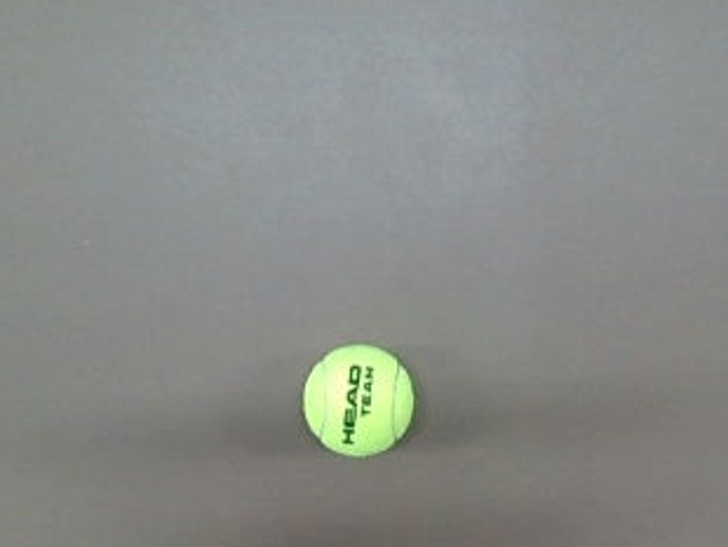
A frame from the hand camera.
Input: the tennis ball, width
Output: The estimated width of the tennis ball is 2.5 inches.
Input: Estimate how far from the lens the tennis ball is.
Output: From the look of it, the tennis ball is 20.5 inches from the camera.
